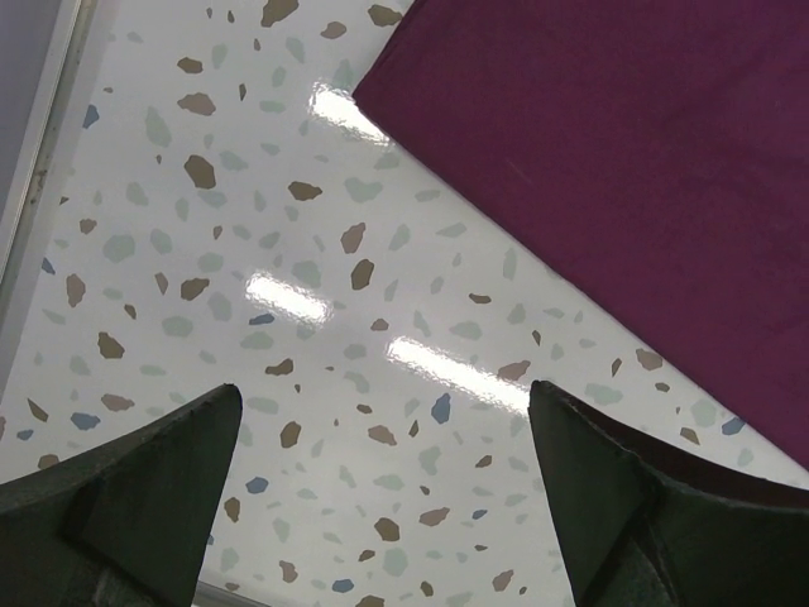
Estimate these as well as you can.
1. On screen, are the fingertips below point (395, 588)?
No.
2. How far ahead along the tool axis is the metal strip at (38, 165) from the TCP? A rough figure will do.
18 cm ahead.
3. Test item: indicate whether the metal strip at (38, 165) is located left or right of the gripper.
Going by the photo, left.
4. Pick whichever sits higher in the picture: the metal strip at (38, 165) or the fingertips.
In the picture, the metal strip at (38, 165) appears higher than the fingertips.
